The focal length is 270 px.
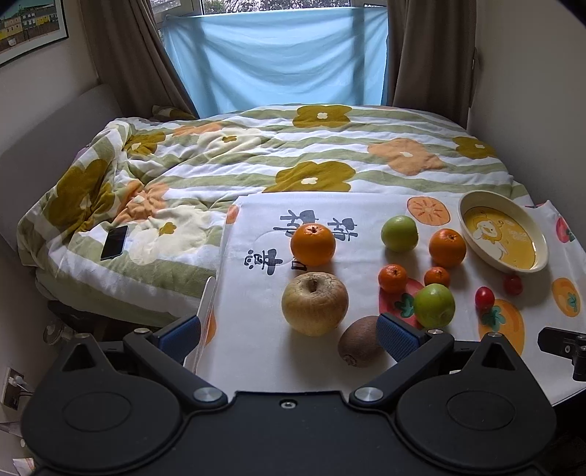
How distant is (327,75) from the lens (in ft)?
4.426

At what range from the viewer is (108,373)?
0.061m

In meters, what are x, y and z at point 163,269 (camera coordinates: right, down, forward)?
(-0.309, 0.039, 0.626)

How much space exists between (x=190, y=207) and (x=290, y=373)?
0.664m

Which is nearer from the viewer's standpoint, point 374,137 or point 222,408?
point 222,408

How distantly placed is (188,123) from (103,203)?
0.666m

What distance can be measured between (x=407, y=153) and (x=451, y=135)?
14.81 inches

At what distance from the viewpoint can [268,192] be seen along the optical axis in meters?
0.807

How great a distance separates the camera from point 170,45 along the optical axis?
1157 millimetres

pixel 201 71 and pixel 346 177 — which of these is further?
pixel 201 71

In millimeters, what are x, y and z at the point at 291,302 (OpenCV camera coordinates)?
(4, 50, 278)

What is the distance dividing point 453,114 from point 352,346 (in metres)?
1.647

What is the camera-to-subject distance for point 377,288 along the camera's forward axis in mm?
341

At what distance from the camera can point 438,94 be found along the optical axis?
1.209 metres

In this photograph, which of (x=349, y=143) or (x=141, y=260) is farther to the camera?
(x=349, y=143)

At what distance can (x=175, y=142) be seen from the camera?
105.2cm

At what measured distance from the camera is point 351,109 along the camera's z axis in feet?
3.777

